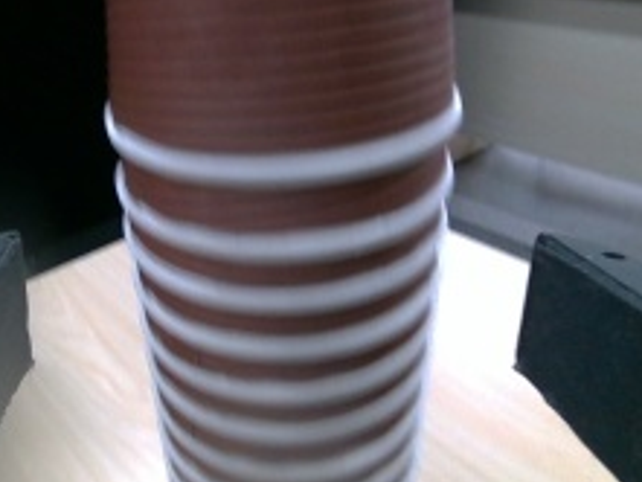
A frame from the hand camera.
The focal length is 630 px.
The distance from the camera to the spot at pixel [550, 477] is 410mm.
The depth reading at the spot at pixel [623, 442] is 81mm.
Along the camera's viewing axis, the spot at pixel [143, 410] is 440mm out.
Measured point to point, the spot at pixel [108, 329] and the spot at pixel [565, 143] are 1561mm apart.
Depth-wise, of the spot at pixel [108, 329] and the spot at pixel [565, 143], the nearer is the spot at pixel [108, 329].
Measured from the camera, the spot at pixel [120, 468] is 395mm away.
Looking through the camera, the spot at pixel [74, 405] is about 441mm away.
